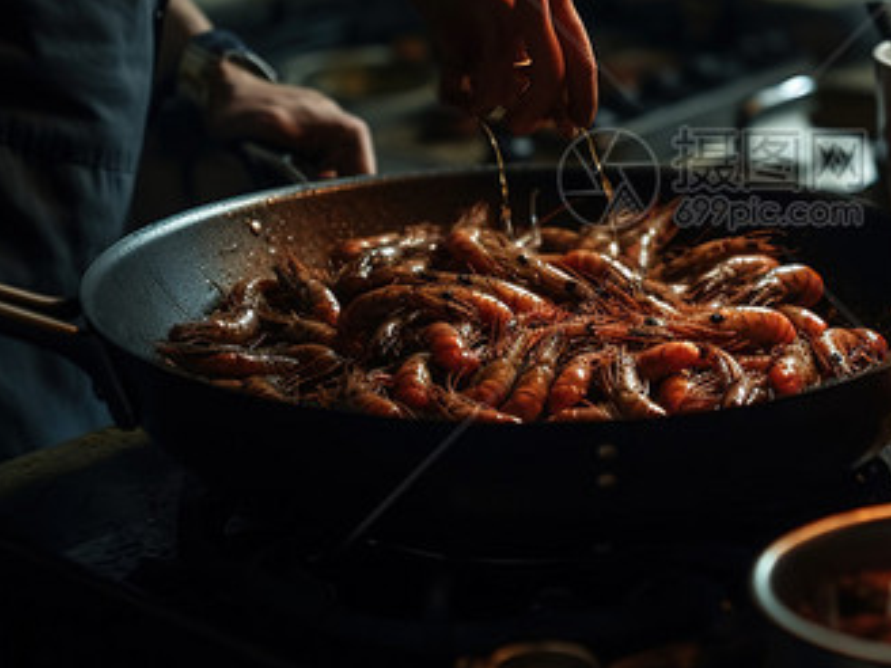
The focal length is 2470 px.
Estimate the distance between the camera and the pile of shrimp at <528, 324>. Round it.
117 centimetres

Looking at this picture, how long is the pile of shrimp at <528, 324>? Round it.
34 centimetres

